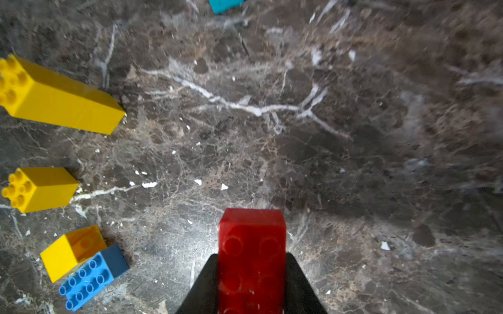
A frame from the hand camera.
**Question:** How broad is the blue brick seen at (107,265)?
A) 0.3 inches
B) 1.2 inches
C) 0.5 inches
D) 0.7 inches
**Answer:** B

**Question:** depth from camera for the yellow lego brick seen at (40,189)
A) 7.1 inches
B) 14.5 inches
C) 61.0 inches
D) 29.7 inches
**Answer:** A

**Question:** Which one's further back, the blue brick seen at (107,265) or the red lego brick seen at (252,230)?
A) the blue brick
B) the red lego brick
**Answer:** A

